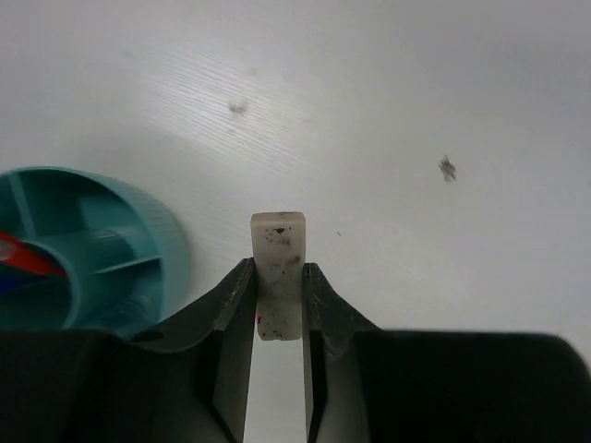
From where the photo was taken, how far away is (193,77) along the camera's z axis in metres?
0.30

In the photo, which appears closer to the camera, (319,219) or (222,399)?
(222,399)

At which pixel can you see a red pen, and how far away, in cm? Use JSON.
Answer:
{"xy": [30, 260], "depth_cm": 21.8}

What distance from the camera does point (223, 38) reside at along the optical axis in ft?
0.99

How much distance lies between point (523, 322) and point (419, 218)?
0.468ft

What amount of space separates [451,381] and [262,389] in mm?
326

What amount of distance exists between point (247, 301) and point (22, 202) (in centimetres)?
21.4

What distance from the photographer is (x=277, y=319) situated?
0.518 feet

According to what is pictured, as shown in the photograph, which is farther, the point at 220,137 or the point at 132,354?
the point at 220,137

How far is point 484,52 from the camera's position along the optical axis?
0.32 meters

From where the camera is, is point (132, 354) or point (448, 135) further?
point (448, 135)

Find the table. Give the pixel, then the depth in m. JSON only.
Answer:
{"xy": [397, 101], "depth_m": 0.316}

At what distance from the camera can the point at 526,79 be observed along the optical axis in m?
0.32

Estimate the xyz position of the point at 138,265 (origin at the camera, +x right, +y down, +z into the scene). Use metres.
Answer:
(-0.128, 0.032, 0.300)

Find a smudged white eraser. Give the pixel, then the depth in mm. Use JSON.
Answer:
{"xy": [277, 242], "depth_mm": 144}

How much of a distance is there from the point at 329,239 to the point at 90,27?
0.879ft

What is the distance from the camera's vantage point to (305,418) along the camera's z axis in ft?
1.08

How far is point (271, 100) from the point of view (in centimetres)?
30.9

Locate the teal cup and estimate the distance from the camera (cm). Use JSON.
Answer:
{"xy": [159, 235], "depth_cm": 26.8}

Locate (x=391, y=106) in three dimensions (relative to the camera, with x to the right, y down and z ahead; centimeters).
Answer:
(8.8, -10.6, 31.6)

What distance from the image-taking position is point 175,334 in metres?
0.07
